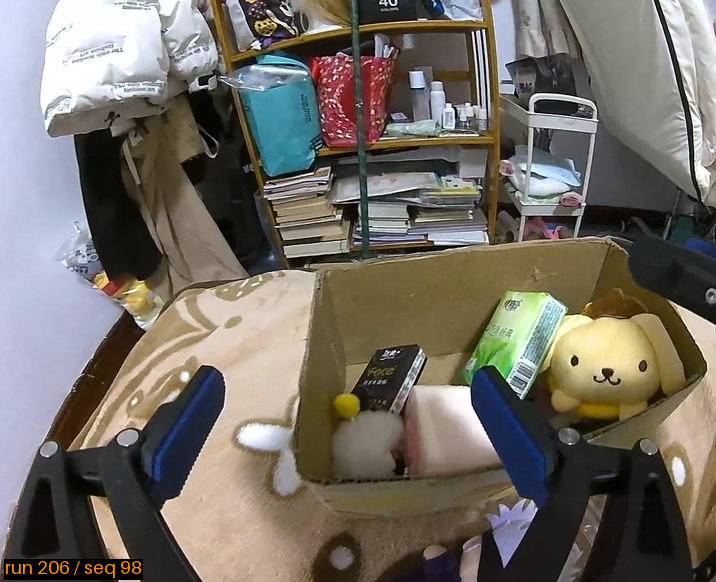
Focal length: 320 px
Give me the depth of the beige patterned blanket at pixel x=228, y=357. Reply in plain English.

0.311 meters or so.

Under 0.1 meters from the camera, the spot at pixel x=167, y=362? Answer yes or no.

No.

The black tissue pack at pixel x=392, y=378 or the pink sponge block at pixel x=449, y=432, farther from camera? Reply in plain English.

The black tissue pack.

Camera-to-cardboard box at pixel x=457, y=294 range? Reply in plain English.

Looks like 0.234 meters.

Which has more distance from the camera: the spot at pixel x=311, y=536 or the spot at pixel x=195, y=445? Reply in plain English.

The spot at pixel x=311, y=536.

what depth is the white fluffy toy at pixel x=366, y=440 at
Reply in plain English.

Roughly 0.176 meters from the viewpoint.

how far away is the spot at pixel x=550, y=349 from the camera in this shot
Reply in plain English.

The spot at pixel x=550, y=349 sits about 0.180 meters away.

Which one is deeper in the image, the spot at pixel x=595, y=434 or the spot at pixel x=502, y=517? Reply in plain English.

The spot at pixel x=502, y=517, by depth.

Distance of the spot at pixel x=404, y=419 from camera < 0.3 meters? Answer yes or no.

Yes.

